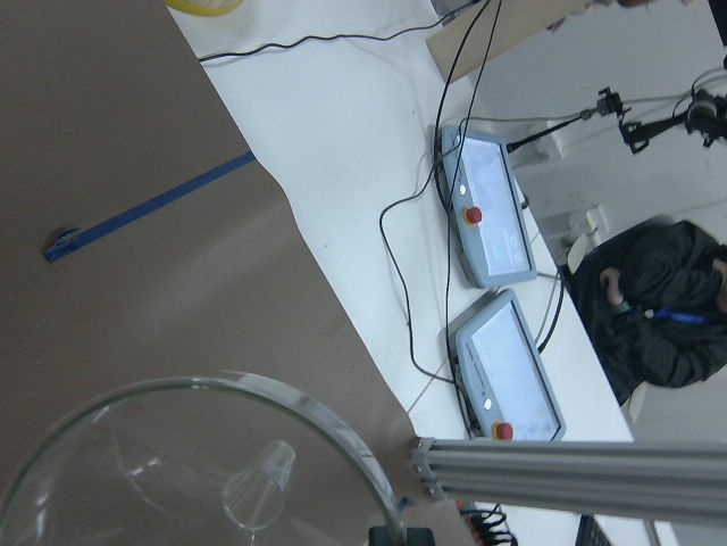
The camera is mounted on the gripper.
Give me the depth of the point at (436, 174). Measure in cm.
93.6

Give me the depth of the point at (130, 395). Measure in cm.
18.7

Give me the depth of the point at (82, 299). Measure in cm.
39.4

